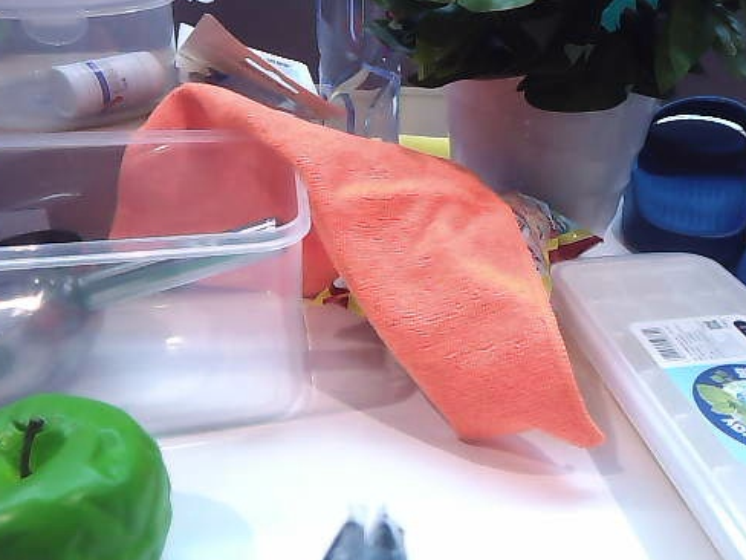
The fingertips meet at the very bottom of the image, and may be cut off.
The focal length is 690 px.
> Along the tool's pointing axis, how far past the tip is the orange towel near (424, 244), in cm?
22.9 cm
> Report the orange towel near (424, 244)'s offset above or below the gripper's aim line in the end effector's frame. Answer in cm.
8.5 cm down
